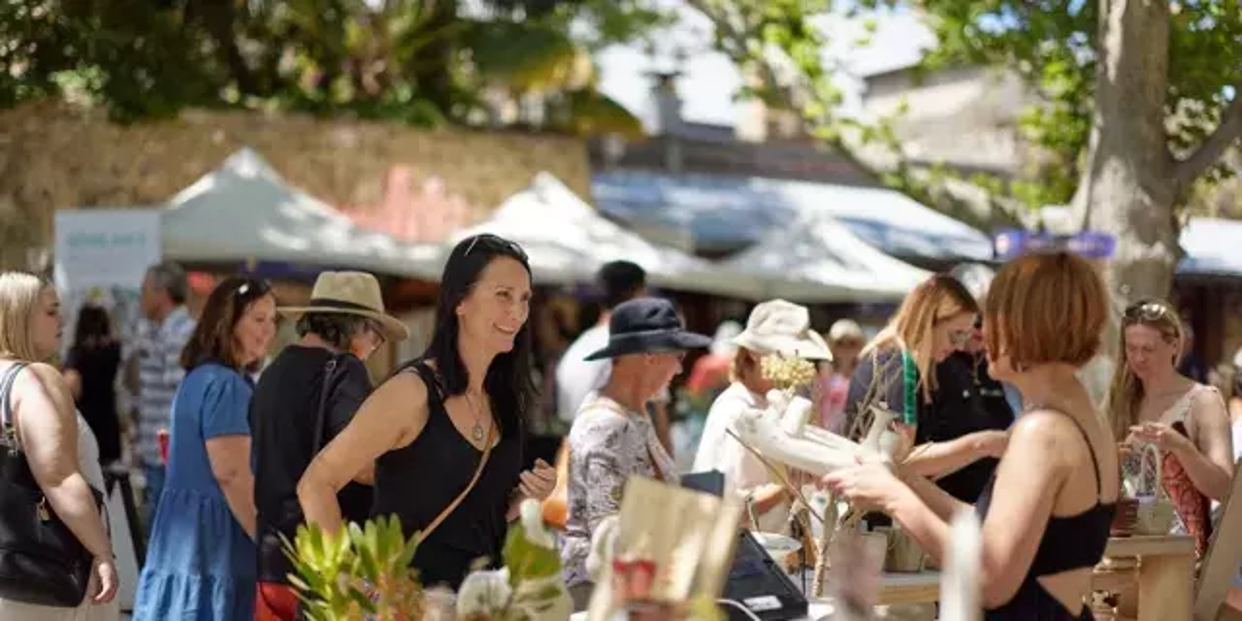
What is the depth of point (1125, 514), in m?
5.109
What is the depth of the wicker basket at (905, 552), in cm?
462.5
